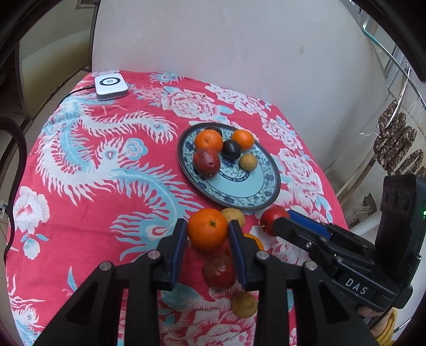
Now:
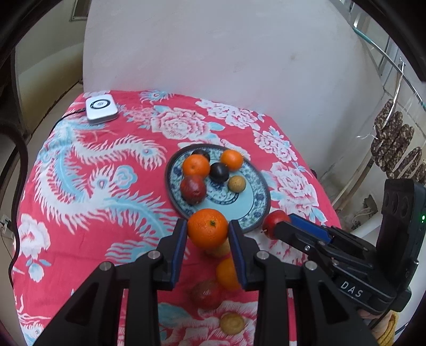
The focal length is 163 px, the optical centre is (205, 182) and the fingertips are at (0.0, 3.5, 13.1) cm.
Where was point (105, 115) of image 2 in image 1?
[114, 92]
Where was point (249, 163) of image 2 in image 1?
[259, 145]
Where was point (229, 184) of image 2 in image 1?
[240, 162]
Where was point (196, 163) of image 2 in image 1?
[210, 137]
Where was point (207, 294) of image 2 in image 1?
[221, 270]
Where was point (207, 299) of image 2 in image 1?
[220, 276]
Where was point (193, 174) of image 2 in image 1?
[207, 147]
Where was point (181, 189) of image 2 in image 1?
[193, 162]
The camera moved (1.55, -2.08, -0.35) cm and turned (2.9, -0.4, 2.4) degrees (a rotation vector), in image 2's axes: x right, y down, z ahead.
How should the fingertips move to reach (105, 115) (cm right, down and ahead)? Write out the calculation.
Match in image 1: (114, 92)
Lens distortion: too large to triangulate
Estimated depth: about 22.5 cm
Right of the camera: about -17.3 cm
Down from the camera: about -11.4 cm
From the fingertips = (right, down, depth) - fingertips = (-17.3, -11.4, 22.5) - (0.0, 3.5, 13.1) = (-17.3, -14.9, 9.4) cm
Between the fingers? no
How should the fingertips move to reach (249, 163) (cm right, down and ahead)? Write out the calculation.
Match in image 1: (259, 145)
Lens distortion: too large to triangulate
Estimated depth: about 25.7 cm
Right of the camera: about 7.1 cm
Down from the camera: about -3.0 cm
From the fingertips = (right, down, depth) - fingertips = (7.1, -3.0, 25.7) - (0.0, 3.5, 13.1) = (7.1, -6.5, 12.6) cm
Between the fingers? no
